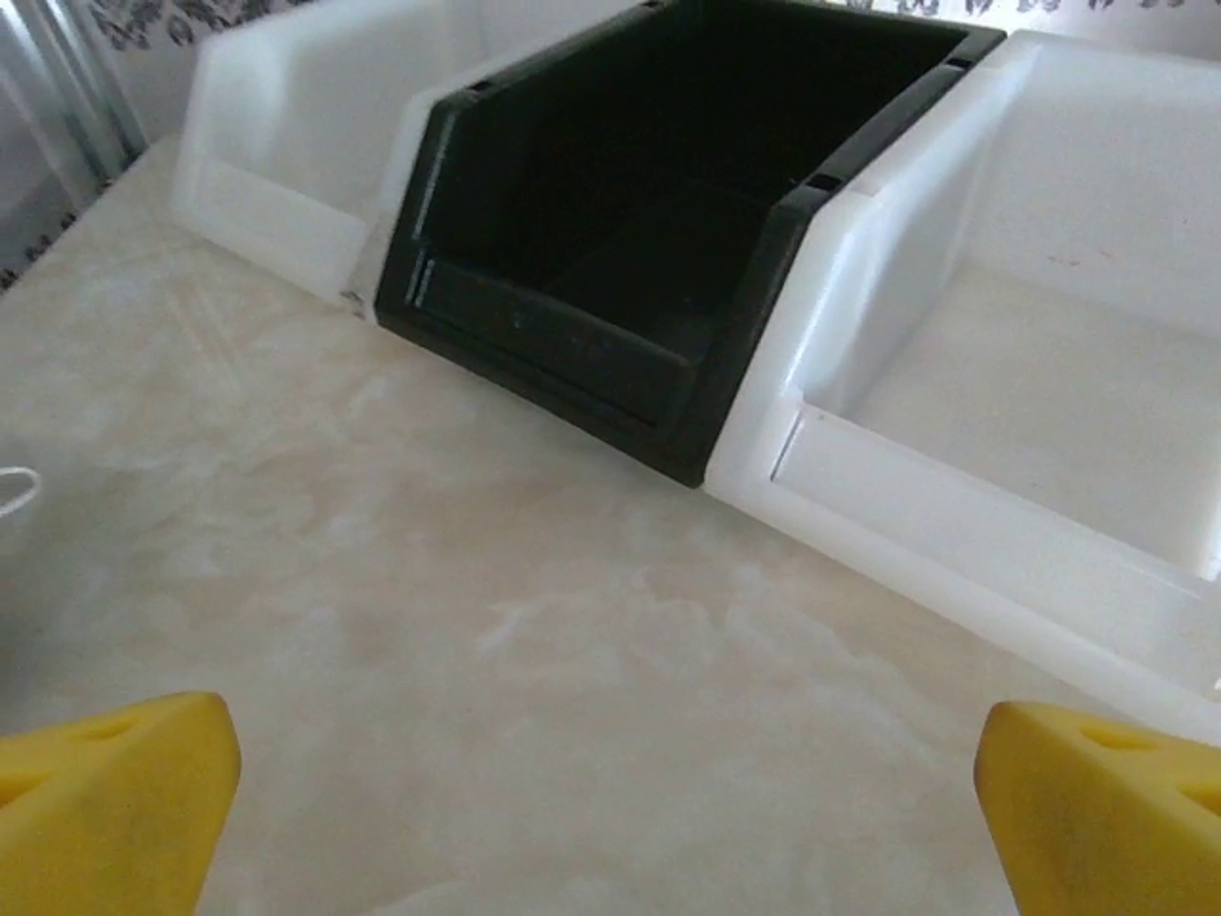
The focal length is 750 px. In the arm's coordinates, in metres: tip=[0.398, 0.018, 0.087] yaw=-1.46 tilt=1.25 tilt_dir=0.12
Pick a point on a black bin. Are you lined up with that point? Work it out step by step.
Black bin: at (630, 210)
Where the gripper would land, going straight down: (610, 910)
Offset right in the picture ~ 0.010 m
Offset up in the picture ~ 0.244 m
Picture right, in the arm's axes = (cos(yaw), sin(yaw)) = (cos(-1.46), sin(-1.46)) = (0.111, -0.994)
Picture up, in the arm's axes = (-sin(yaw), cos(yaw)) = (0.994, 0.111)
Move = offset right * picture right + offset up * picture up = 0.010 * (0.111, -0.994) + 0.244 * (0.994, 0.111) = (0.244, 0.017) m
Target = tip + move = (0.398, 0.018) + (0.244, 0.017) = (0.642, 0.035) m
Distance to move = sqrt(0.244**2 + 0.017**2) = 0.245 m
Lined up (within 0.02 m)? 0.245 >= 0.02, so no
